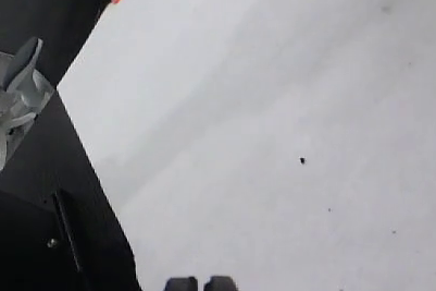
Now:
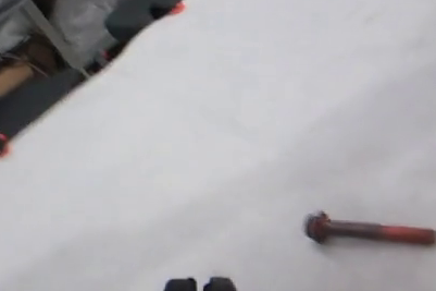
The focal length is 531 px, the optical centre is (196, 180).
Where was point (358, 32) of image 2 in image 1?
out of view
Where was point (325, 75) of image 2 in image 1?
out of view
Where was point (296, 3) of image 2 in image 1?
out of view
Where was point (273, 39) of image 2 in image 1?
out of view
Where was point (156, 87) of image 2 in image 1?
out of view
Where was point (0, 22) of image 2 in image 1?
out of view
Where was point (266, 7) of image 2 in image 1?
out of view
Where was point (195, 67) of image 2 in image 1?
out of view
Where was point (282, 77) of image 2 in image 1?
out of view
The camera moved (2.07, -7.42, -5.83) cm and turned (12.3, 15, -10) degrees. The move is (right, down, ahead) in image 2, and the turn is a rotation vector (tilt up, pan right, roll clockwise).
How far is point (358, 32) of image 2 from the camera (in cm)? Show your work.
Match in image 1: out of view, so can't triangulate
Depth ≈ 45.5 cm
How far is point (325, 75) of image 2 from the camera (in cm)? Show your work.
Match in image 1: out of view, so can't triangulate
Depth ≈ 43.7 cm
